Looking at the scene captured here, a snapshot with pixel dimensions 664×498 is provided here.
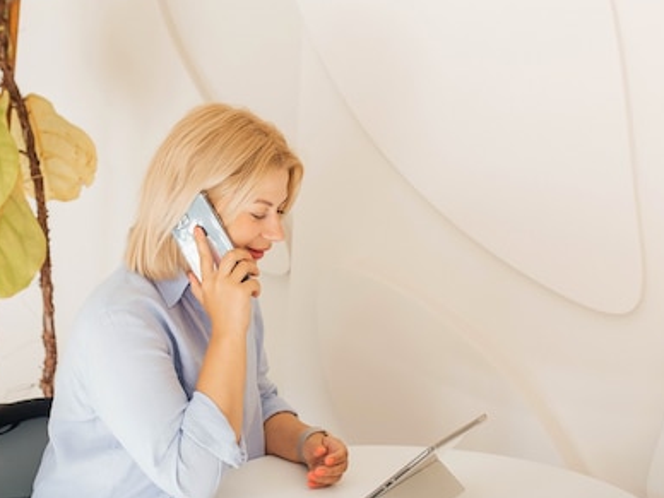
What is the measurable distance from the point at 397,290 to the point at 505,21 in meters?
0.58

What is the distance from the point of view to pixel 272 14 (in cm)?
266

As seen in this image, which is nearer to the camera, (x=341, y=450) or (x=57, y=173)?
(x=341, y=450)

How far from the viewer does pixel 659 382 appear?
2217mm

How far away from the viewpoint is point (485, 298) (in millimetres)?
2410

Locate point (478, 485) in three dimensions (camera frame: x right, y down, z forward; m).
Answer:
(0.24, 0.39, 2.05)

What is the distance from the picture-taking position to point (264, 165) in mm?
1970

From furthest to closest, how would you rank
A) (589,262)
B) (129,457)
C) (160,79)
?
(160,79) → (589,262) → (129,457)

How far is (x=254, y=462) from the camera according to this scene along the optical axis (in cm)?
211

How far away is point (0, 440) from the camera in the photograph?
2031mm

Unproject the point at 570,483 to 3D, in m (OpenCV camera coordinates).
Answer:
(0.40, 0.39, 2.07)

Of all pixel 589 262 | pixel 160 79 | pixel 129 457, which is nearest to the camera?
pixel 129 457

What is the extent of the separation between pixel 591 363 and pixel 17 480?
3.47 feet

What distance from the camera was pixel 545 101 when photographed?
2281 mm

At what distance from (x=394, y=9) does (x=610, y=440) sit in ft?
3.06

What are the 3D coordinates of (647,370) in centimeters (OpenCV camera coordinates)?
(57, 22, 223)

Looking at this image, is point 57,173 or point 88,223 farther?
point 88,223

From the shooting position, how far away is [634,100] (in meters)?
2.18

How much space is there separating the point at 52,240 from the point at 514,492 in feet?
5.23

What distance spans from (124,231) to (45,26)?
1.85ft

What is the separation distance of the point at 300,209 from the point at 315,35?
380 millimetres

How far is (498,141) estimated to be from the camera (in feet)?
7.69
